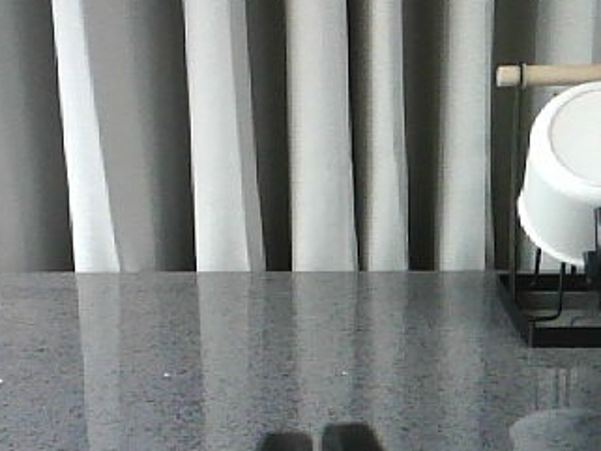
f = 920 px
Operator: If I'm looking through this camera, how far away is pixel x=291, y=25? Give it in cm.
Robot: 76.2 centimeters
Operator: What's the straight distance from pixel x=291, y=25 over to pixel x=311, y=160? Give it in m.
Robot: 0.111 meters
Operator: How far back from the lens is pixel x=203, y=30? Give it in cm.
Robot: 76.2 centimeters
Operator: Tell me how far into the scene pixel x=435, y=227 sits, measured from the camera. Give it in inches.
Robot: 31.4 inches
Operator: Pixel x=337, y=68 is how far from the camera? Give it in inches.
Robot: 29.9 inches
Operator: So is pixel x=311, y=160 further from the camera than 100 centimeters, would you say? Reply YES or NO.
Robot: NO
